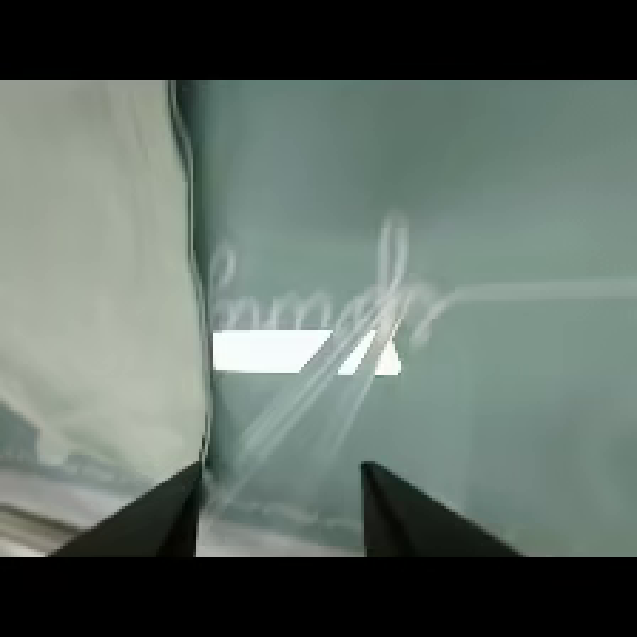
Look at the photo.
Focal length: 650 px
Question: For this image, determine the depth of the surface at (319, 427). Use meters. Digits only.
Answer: 0.314

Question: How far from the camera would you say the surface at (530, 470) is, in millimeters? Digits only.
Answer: 263

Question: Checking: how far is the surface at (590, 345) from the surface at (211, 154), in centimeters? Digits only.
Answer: 15.0

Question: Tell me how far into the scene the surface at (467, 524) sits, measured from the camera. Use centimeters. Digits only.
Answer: 14.9

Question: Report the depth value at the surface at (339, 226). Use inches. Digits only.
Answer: 9.3

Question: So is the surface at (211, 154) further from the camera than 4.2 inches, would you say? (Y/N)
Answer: Y

